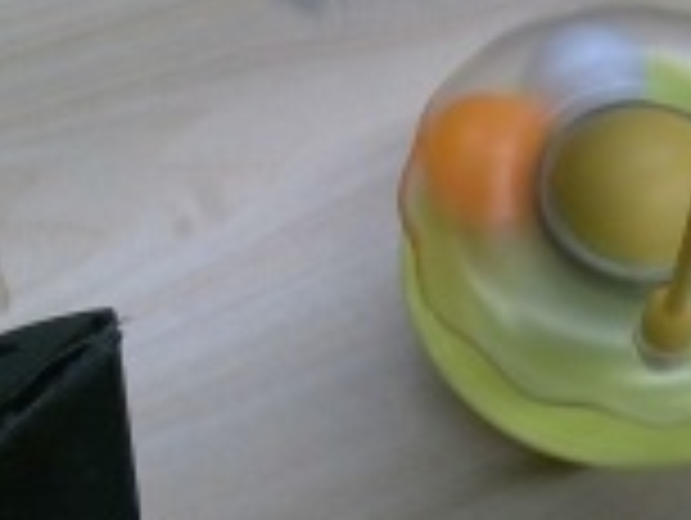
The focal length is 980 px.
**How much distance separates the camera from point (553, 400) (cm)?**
~16.1 cm

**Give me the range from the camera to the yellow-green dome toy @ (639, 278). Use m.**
~0.159 m

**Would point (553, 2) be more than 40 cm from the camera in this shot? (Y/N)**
N

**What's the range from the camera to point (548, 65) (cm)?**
~17.9 cm

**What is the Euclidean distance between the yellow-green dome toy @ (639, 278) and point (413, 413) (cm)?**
~6.8 cm

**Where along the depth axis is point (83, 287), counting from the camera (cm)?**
~22.7 cm

